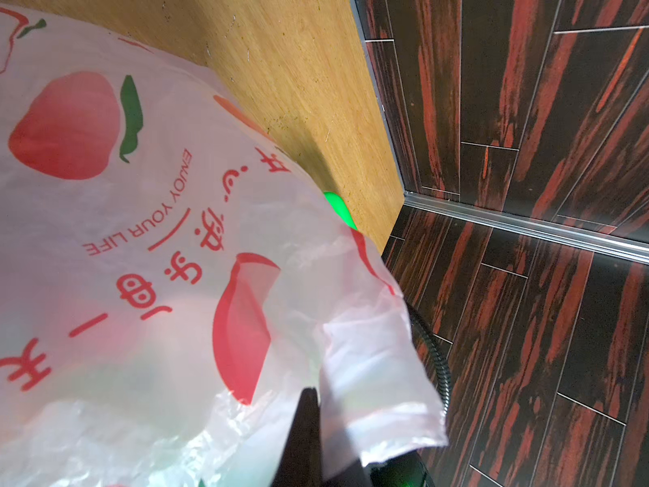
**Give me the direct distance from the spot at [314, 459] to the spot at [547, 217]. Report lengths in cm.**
Looks like 86.3cm.

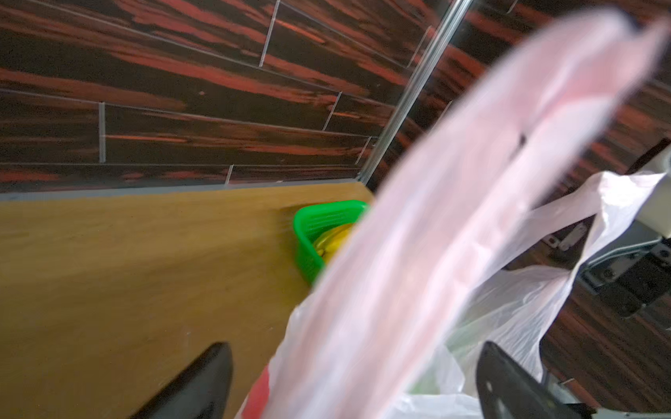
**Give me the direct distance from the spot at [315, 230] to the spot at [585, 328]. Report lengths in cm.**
Looks like 67.3cm.

